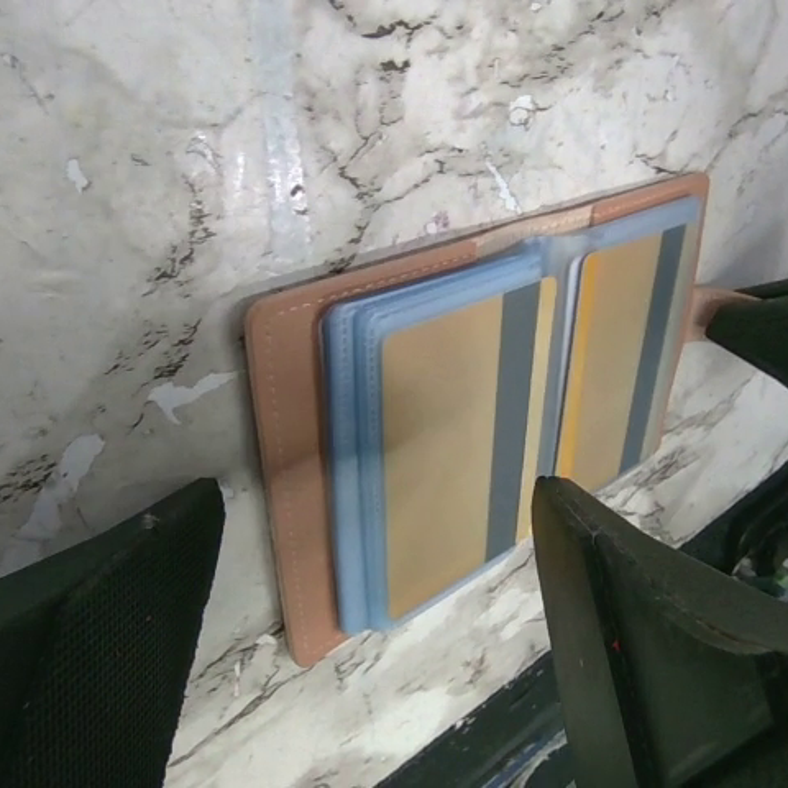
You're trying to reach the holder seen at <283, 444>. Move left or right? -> left
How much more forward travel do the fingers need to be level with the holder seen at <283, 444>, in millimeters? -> 10 mm
